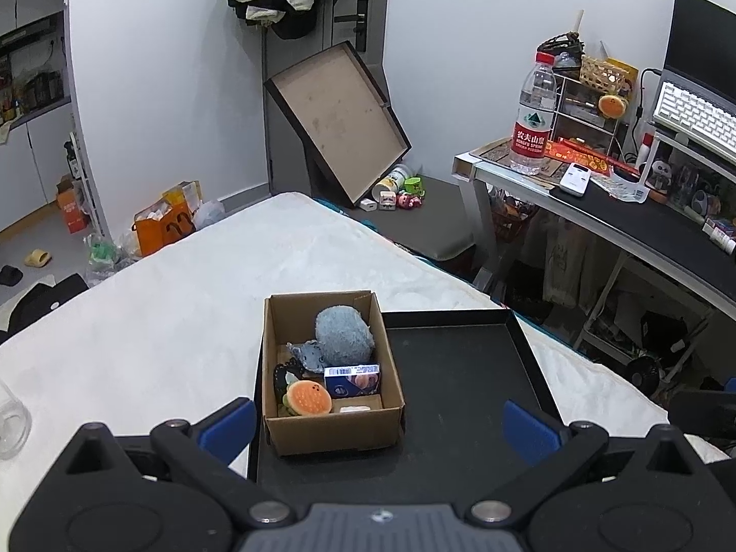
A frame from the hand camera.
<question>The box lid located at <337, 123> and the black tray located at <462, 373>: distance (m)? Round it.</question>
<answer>0.76</answer>
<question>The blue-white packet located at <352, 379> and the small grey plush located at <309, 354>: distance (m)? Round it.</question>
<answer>0.08</answer>
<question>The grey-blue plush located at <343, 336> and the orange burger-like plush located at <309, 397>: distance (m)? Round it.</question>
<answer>0.09</answer>
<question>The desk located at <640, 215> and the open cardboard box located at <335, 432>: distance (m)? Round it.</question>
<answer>0.61</answer>
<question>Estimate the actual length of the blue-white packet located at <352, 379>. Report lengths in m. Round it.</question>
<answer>0.07</answer>
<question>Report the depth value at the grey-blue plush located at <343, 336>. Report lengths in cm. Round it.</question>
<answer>49</answer>
